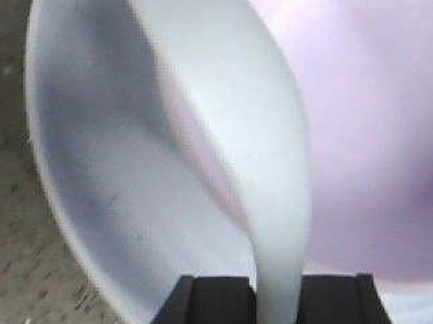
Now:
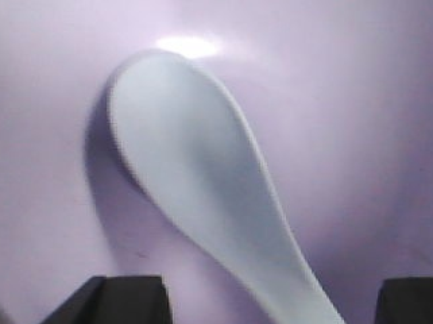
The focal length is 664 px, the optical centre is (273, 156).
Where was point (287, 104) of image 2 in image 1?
[416, 24]
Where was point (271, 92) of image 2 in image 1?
[401, 14]
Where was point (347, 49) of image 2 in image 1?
out of view
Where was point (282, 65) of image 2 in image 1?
out of view
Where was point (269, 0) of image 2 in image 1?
out of view
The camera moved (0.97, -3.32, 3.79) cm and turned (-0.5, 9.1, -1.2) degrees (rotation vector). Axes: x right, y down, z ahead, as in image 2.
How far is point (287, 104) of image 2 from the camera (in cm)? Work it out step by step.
In image 1: (416, 24)
Lens distortion: small
With the camera's turn undone = (416, 24) rotated by (0.5, -9.1, 1.2) degrees = (311, 23)
Parallax in y = 23 − 104 = -81 px
Pixels from centre = 23 − 156 = -133 px
Depth = (focal length × move down − pixels from centre × move ahead) ÷ parallax = (664 × (-3.32) − (-133) × 3.79) ÷ (-81) = (-2204.48 − (-504.07)) ÷ (-81) = -1700.41 ÷ (-81) = 21.0 cm
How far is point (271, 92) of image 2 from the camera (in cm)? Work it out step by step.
In image 1: (401, 14)
Lens distortion: small
With the camera's turn undone = (401, 14) rotated by (0.5, -9.1, 1.2) degrees = (297, 12)
Parallax in y = 12 − 92 = -80 px
Pixels from centre = 12 − 156 = -144 px
Depth = (focal length × move down − pixels from centre × move ahead) ÷ parallax = (664 × (-3.32) − (-144) × 3.79) ÷ (-80) = (-2204.48 − (-545.76)) ÷ (-80) = -1658.72 ÷ (-80) = 20.7 cm
